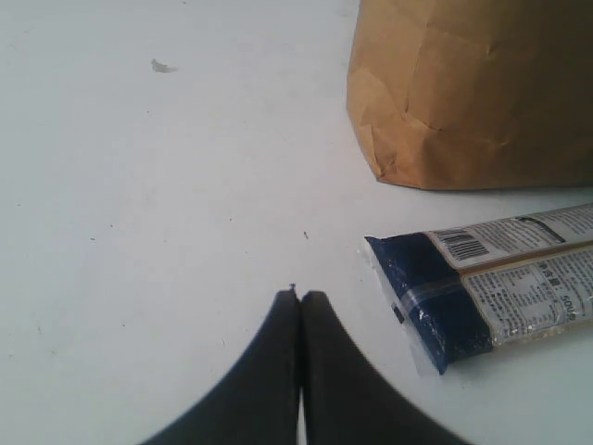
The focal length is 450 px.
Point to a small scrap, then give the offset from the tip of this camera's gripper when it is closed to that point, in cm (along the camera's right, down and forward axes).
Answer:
(163, 67), offset (-14.2, -17.5, 36.8)

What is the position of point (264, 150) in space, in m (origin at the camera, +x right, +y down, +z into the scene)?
(-0.027, -0.044, 0.394)

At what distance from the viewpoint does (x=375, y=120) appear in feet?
1.25

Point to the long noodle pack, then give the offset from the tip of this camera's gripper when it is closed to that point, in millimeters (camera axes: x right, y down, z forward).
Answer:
[482,288], offset (109, 20, 152)

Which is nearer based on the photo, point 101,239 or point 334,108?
point 101,239

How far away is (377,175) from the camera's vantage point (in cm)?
37.8

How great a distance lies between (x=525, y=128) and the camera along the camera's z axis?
0.31 meters

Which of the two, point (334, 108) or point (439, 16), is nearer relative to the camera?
point (439, 16)

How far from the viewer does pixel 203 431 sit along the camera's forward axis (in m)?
0.06

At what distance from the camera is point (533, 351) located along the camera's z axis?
0.27 meters

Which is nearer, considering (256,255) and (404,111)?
(256,255)

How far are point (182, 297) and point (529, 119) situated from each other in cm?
25.4

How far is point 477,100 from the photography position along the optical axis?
0.991 feet

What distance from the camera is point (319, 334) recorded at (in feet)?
0.30

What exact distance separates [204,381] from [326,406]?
190 millimetres

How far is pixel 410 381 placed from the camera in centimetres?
25.0

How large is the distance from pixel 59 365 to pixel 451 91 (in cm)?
28.3

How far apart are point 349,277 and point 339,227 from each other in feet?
0.15

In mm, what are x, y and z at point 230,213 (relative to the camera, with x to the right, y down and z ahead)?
(-48, 9, 333)
